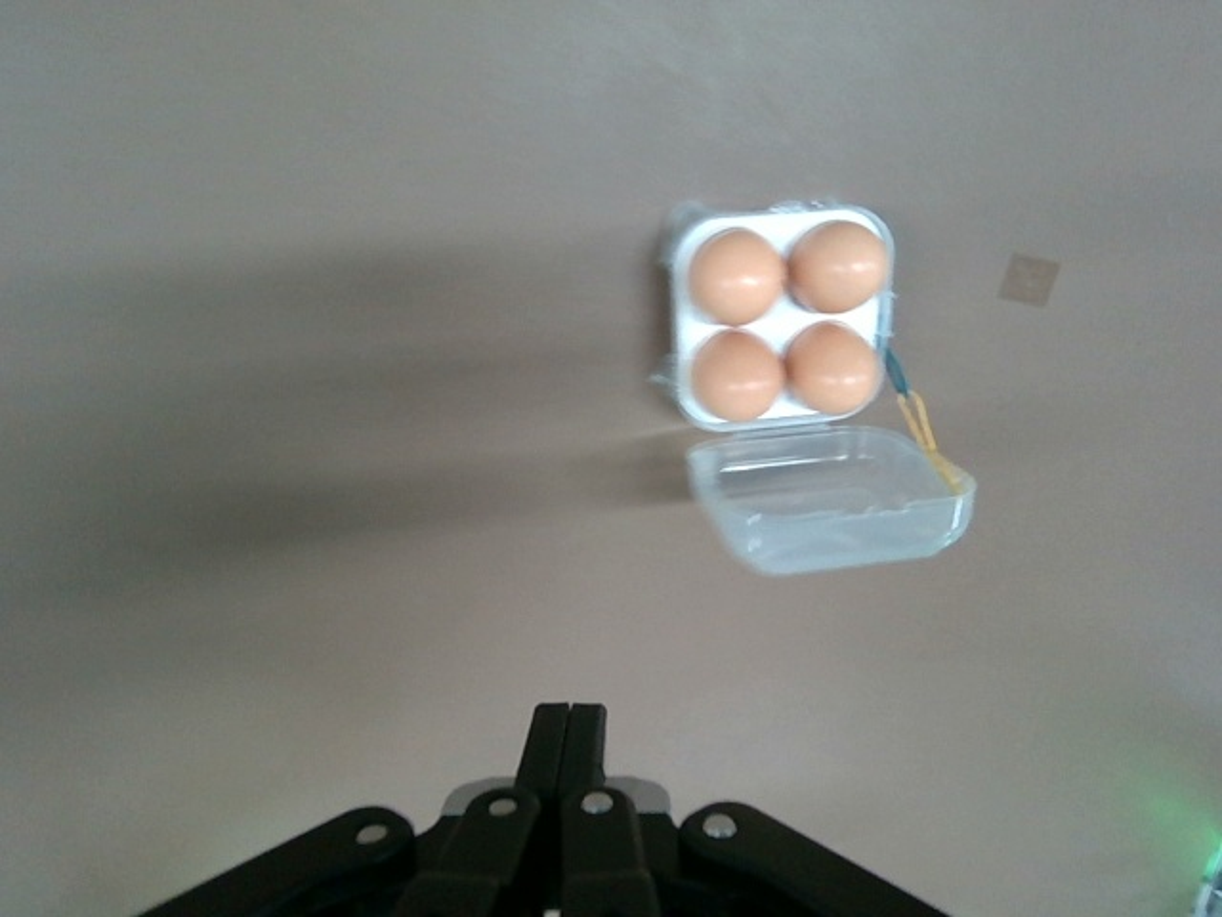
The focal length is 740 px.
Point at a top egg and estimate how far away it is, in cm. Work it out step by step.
Location: (736, 277)
Opposite edges: (703, 309), (769, 242)
Size in pixels = sqrt((769 - 703)^2 + (309 - 242)^2) = 94 px
Real size ≈ 3.9 cm
Depth = focal length * real size / size in pixels = 740 * 3.9 / 94 = 30.7 cm
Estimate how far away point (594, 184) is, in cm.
33.9
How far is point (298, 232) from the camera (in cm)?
33.0
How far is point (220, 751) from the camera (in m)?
0.438
